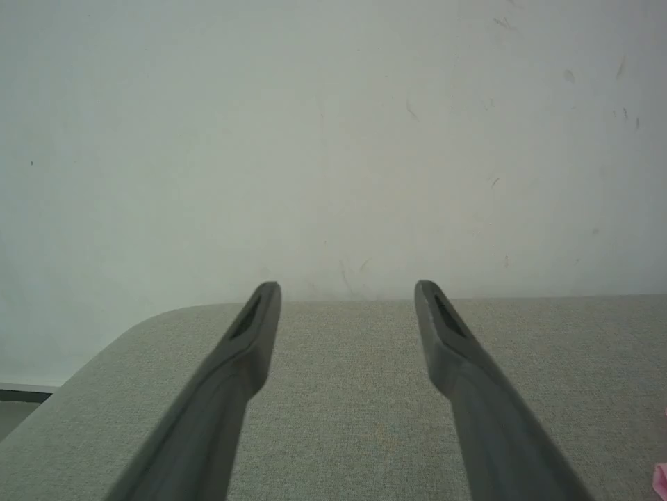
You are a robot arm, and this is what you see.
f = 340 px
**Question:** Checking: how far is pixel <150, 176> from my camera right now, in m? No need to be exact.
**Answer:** 0.58 metres

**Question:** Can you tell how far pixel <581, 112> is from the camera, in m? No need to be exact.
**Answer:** 0.41 metres

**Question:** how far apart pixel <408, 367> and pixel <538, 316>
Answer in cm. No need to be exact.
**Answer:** 17 centimetres

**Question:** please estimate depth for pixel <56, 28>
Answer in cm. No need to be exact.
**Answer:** 50 centimetres

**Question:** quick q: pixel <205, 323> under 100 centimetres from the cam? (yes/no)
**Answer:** Yes

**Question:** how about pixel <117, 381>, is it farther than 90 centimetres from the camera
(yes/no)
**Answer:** No

